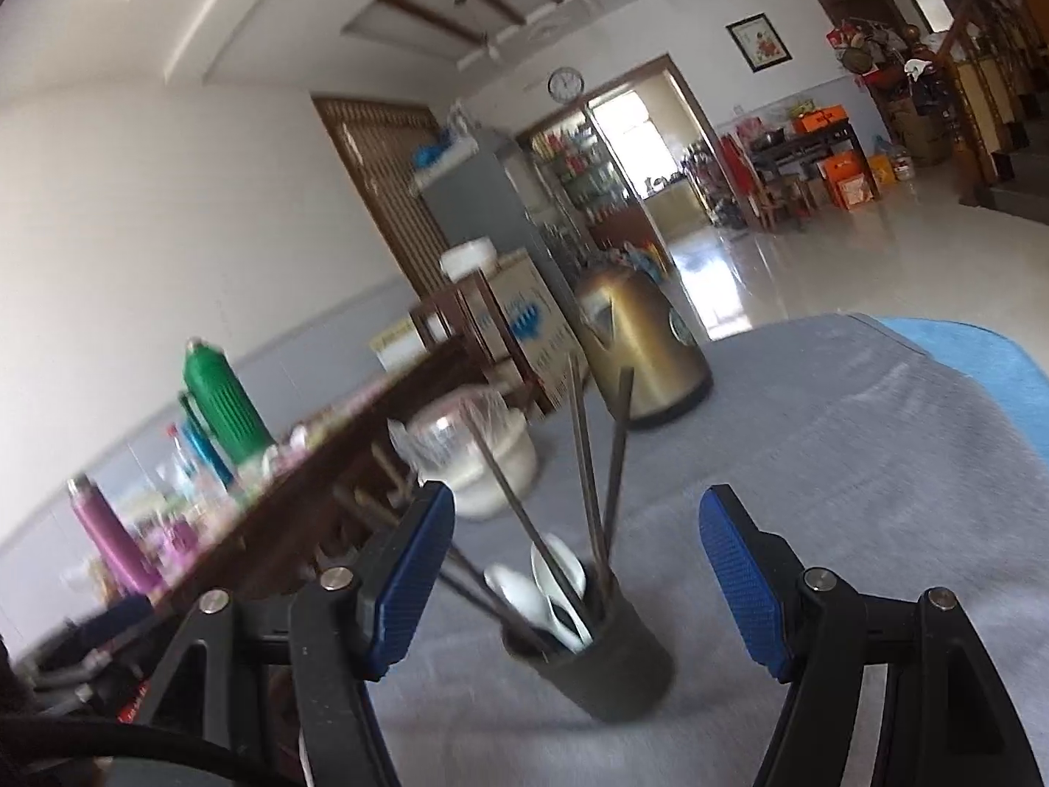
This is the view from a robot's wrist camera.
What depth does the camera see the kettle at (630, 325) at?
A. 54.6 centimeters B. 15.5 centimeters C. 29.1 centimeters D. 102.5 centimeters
A
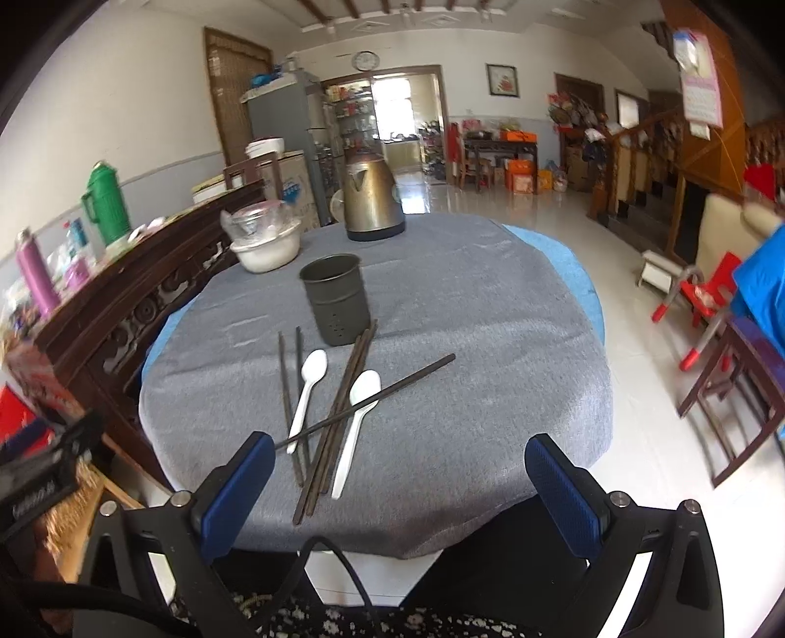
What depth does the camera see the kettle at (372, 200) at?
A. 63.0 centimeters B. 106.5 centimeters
A
